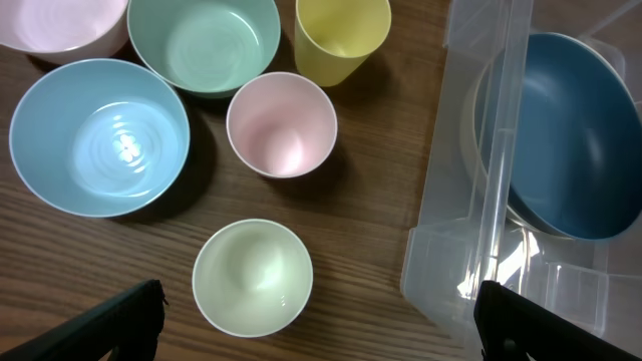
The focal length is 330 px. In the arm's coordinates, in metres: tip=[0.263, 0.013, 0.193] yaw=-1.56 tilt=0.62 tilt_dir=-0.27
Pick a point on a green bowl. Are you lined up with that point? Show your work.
Green bowl: pixel (204, 40)
Where the gripper would land if lowered vertically: (278, 250)
Gap right in the image ≈ -0.073 m
Gap up in the image ≈ 0.194 m
Image right, in the arm's axes = (cos(yaw), sin(yaw)) = (cos(-1.56), sin(-1.56)) = (0.011, -1.000)
Image up, in the arm's axes = (-sin(yaw), cos(yaw)) = (1.000, 0.011)
Move = gap right × image right + gap up × image up = -0.073 × (0.011, -1.000) + 0.194 × (1.000, 0.011) = (0.193, 0.075) m
New position = tip + move = (0.263, 0.013) + (0.193, 0.075) = (0.456, 0.088) m
Distance to move = √(0.193² + 0.075²) = 0.207 m
Lined up (within 0.02 m)? 0.207 ≥ 0.02, so no
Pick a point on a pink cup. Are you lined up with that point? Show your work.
Pink cup: pixel (282, 115)
Where the gripper would land if lowered vertically: (278, 250)
Gap right in the image ≈ 0.001 m
Gap up in the image ≈ 0.118 m
Image right, in the arm's axes = (cos(yaw), sin(yaw)) = (cos(-1.56), sin(-1.56)) = (0.011, -1.000)
Image up, in the arm's axes = (-sin(yaw), cos(yaw)) = (1.000, 0.011)
Move = gap right × image right + gap up × image up = 0.001 × (0.011, -1.000) + 0.118 × (1.000, 0.011) = (0.118, 0.000) m
New position = tip + move = (0.263, 0.013) + (0.118, 0.000) = (0.381, 0.013) m
Distance to move = √(0.118² + 0.000²) = 0.118 m
Lined up (within 0.02 m)? 0.118 ≥ 0.02, so no
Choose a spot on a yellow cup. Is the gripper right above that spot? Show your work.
Yellow cup: pixel (342, 28)
Where the gripper would land if lowered vertically: (278, 250)
Gap right in the image ≈ 0.056 m
Gap up in the image ≈ 0.209 m
Image right, in the arm's axes = (cos(yaw), sin(yaw)) = (cos(-1.56), sin(-1.56)) = (0.011, -1.000)
Image up, in the arm's axes = (-sin(yaw), cos(yaw)) = (1.000, 0.011)
Move = gap right × image right + gap up × image up = 0.056 × (0.011, -1.000) + 0.209 × (1.000, 0.011) = (0.210, -0.054) m
New position = tip + move = (0.263, 0.013) + (0.210, -0.054) = (0.473, -0.041) m
Distance to move = √(0.210² + (-0.054)²) = 0.217 m
Lined up (within 0.02 m)? 0.217 ≥ 0.02, so no
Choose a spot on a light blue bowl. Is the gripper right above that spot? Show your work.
Light blue bowl: pixel (98, 133)
Where the gripper would land if lowered vertically: (278, 250)
Gap right in the image ≈ -0.153 m
Gap up in the image ≈ 0.097 m
Image right, in the arm's axes = (cos(yaw), sin(yaw)) = (cos(-1.56), sin(-1.56)) = (0.011, -1.000)
Image up, in the arm's axes = (-sin(yaw), cos(yaw)) = (1.000, 0.011)
Move = gap right × image right + gap up × image up = -0.153 × (0.011, -1.000) + 0.097 × (1.000, 0.011) = (0.095, 0.154) m
New position = tip + move = (0.263, 0.013) + (0.095, 0.154) = (0.358, 0.167) m
Distance to move = √(0.095² + 0.154²) = 0.181 m
Lined up (within 0.02 m)? 0.181 ≥ 0.02, so no
